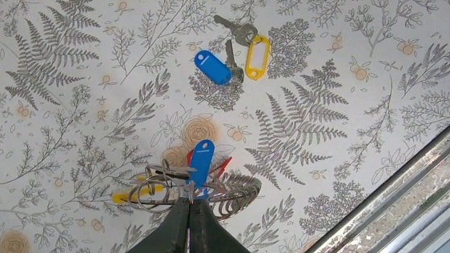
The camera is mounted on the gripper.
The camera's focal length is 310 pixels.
Relative to the yellow tag seen at x=260, y=45, how far left/right, up/down and forward/back is the blue tag seen at x=206, y=62, using the camera's directions? -> left by 6.1cm, down by 1.9cm, forward by 0.1cm
if the fingers only open to 1.3cm, is the yellow tag seen at x=260, y=45 narrow enough for them? -> no
The blue tag seen at x=206, y=62 narrower than 6cm? -> yes
